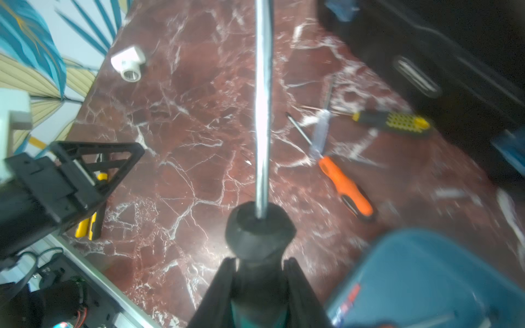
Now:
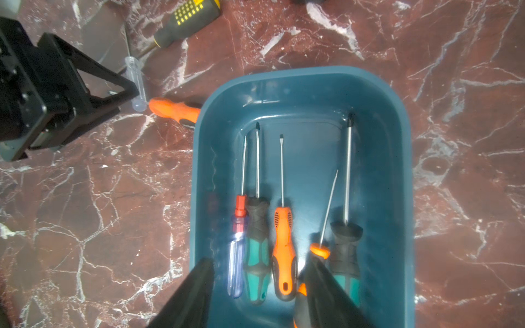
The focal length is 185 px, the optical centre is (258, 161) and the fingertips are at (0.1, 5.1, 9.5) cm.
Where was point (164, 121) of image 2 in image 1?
[319, 172]
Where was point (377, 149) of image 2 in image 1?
out of view
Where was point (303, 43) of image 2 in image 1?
[479, 216]
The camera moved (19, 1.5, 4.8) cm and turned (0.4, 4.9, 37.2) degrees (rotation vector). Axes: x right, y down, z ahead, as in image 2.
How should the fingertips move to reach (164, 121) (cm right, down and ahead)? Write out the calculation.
Same point in image 1: (319, 172)
Lens distortion: small
Corrected for the turn = (319, 172) rotated by (-0.4, -4.9, -37.2) degrees = (298, 140)
Disparity in x = 298 - 164 = 134 px
Pixels from centre = 298 - 258 = 40 px
Depth = (focal length * move right - pixels from centre * move ahead) / disparity = (185 * 19 - 40 * 4.8) / 134 = (3515 - 192) / 134 = 3323 / 134 = 24.8 cm
Right of the camera: about -12.5 cm
Down from the camera: about -5.1 cm
Offset = (right, down, depth) - fingertips = (-12.5, -5.1, 24.8) - (0.1, 5.1, 9.5) = (-12.6, -10.2, 15.3) cm
Is that point where the fingertips would close? no
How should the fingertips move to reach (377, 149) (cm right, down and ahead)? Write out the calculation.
Same point in image 1: out of view, so can't triangulate
Depth by eye: about 16.3 cm
Right of the camera = (x - centre x) * depth / focal length = (377 - 258) * 16.3 / 185 = 10.5 cm
Down from the camera = (y - centre y) * depth / focal length = (149 - 161) * 16.3 / 185 = -1.1 cm
Offset = (right, down, depth) - fingertips = (10.5, -1.1, 16.3) - (0.1, 5.1, 9.5) = (10.4, -6.2, 6.8) cm
Is that point where the fingertips would close? no
